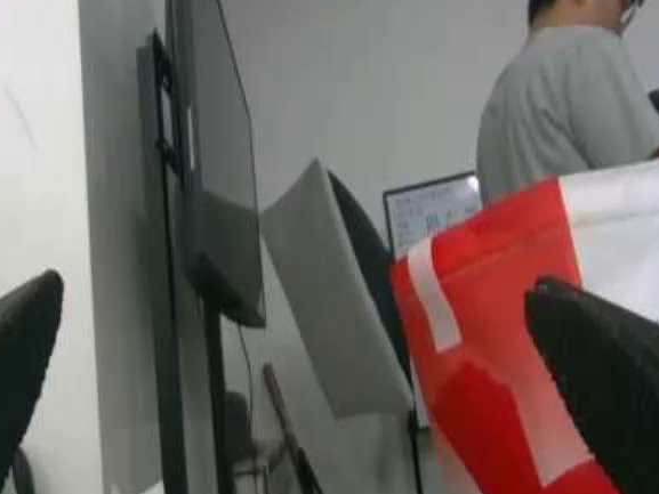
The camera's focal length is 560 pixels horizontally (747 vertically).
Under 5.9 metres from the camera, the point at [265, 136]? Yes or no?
Yes.
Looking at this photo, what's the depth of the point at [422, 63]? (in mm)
Approximately 3160 millimetres.
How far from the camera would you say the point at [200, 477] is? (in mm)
Approximately 1319 millimetres.
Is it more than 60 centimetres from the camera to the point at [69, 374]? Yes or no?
Yes.
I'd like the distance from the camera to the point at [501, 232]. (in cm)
Roughly 37.0 centimetres from the viewpoint.
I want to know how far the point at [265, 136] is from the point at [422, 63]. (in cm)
Around 89.8 centimetres.
